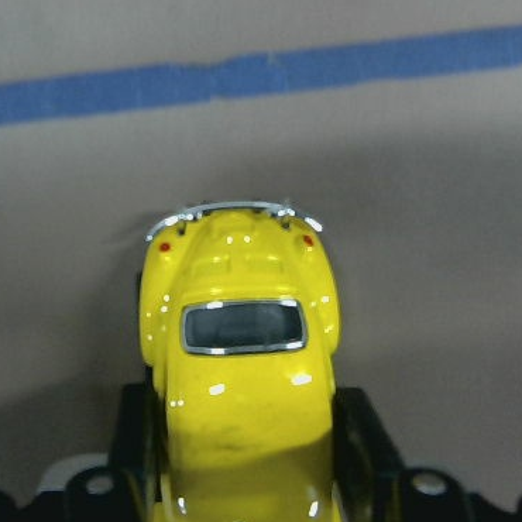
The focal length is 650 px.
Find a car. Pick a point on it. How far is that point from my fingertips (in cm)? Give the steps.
Where the fingertips would meet: pixel (242, 426), depth ≈ 16.0 cm
Car: pixel (239, 319), depth ≈ 15.0 cm
Forward = object depth - fingertip depth = 15.0 - 16.0 = -1.0 cm
Right of the fingertips ≈ -0.1 cm
Down from the fingertips ≈ -2.8 cm
Straight-line distance = sqrt(forward^2 + right^2 + down^2) = sqrt((-1.0)^2 + (-0.1)^2 + (-2.8)^2) = 3.0 cm
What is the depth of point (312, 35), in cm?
16.8
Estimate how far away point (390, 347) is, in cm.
17.8
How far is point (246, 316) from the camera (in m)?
0.151
